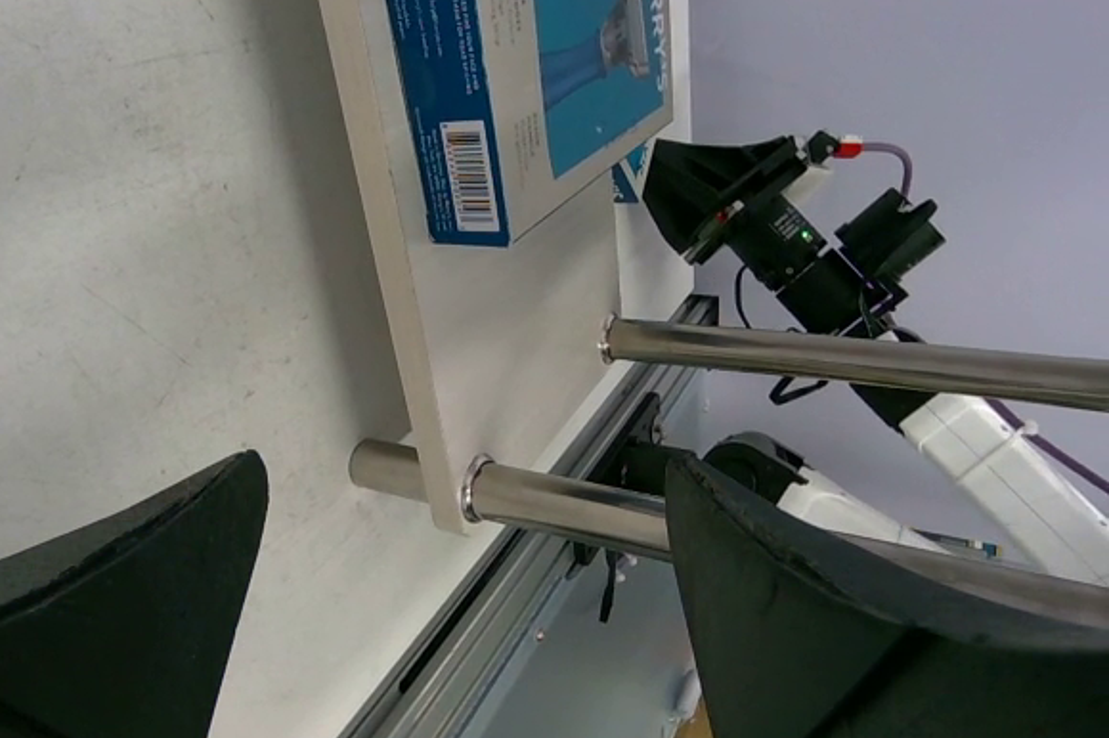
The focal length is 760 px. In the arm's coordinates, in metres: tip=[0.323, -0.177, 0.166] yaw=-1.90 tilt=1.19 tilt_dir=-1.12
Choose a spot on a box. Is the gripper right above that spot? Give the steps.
Box: pixel (528, 18)
Where the gripper would land: (41, 391)
Gap right in the image ≈ 0.123 m
Gap up in the image ≈ 0.121 m
Image right, in the arm's axes = (cos(yaw), sin(yaw)) = (cos(-1.90), sin(-1.90)) = (-0.323, -0.946)
Image up, in the arm's axes = (-sin(yaw), cos(yaw)) = (0.946, -0.323)
Move = gap right × image right + gap up × image up = 0.123 × (-0.323, -0.946) + 0.121 × (0.946, -0.323) = (0.075, -0.155) m
Goal = tip + move = (0.323, -0.177) + (0.075, -0.155) = (0.398, -0.332) m
Length of the move = √(0.075² + (-0.155)²) = 0.172 m
Lined up (within 0.02 m)? 0.172 ≥ 0.02, so no
